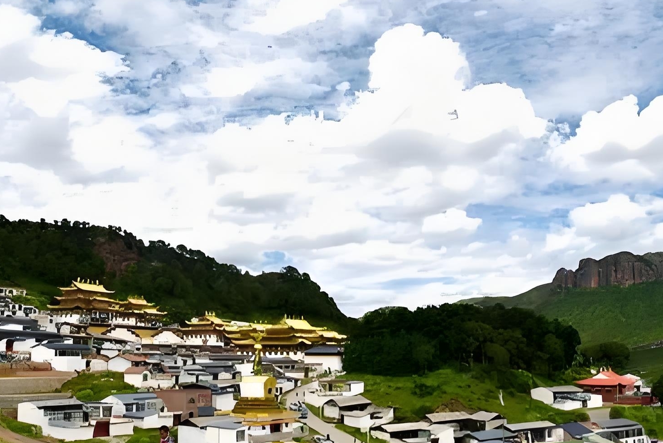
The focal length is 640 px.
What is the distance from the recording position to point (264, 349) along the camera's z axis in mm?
68474

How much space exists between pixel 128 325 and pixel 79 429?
4277cm

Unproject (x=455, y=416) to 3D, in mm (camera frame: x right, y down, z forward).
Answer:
(8363, 13215, 43479)

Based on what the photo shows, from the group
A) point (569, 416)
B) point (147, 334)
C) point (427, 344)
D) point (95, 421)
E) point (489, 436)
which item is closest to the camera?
point (95, 421)

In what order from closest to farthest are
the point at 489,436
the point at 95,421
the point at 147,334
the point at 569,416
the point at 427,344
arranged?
the point at 95,421 → the point at 489,436 → the point at 569,416 → the point at 427,344 → the point at 147,334

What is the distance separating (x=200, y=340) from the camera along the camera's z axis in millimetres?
73689

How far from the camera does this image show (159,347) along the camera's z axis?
206 feet

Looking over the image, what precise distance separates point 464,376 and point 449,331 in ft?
23.2

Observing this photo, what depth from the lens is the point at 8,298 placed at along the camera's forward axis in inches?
2686

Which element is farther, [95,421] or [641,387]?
[641,387]

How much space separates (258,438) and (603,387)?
37.2 m

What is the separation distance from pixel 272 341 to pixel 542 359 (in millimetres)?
27185

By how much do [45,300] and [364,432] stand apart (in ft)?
167

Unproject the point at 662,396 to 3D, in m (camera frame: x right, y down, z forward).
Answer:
(25.47, 13.54, 50.57)

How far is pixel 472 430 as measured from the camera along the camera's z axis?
42.9 metres

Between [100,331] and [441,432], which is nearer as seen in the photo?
[441,432]

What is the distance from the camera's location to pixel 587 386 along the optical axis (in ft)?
188

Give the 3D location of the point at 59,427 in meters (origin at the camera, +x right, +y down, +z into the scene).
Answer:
(-13.15, 9.97, 30.19)

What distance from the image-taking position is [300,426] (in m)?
36.7

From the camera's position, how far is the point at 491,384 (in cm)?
5403

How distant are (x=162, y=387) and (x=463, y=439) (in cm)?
2017

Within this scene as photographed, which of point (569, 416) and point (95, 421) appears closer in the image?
point (95, 421)

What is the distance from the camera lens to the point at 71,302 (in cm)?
7045
